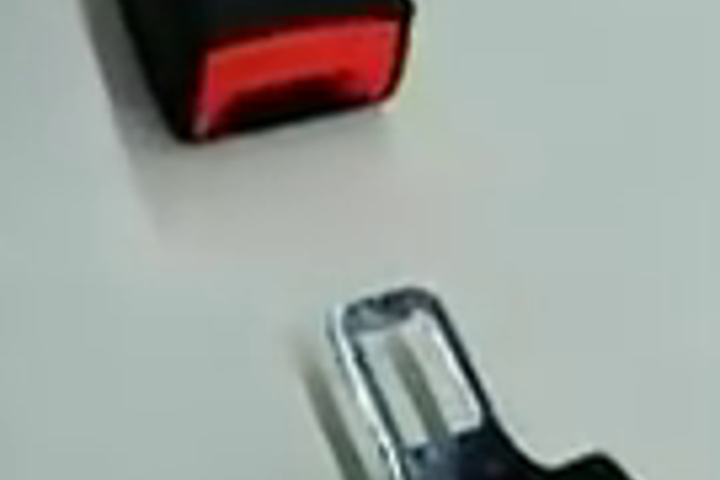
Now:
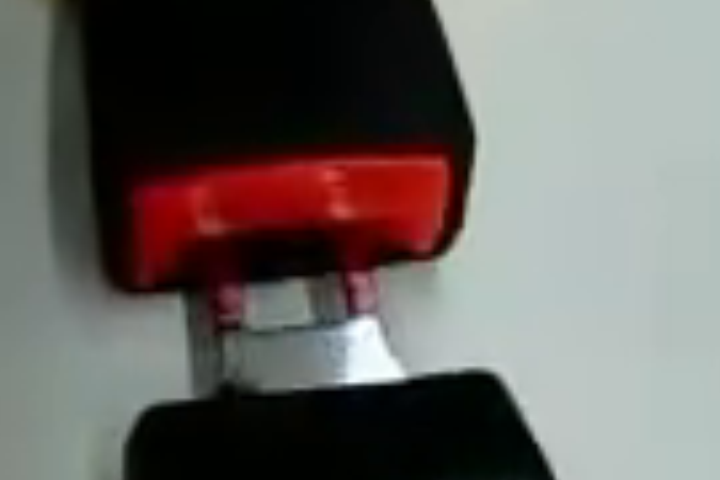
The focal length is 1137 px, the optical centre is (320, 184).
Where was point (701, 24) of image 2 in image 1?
out of view
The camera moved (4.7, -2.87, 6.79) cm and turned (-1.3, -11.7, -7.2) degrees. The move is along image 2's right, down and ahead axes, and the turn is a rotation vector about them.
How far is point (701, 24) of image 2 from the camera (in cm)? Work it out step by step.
Match in image 1: out of view, so can't triangulate
Estimated depth ≈ 20.5 cm
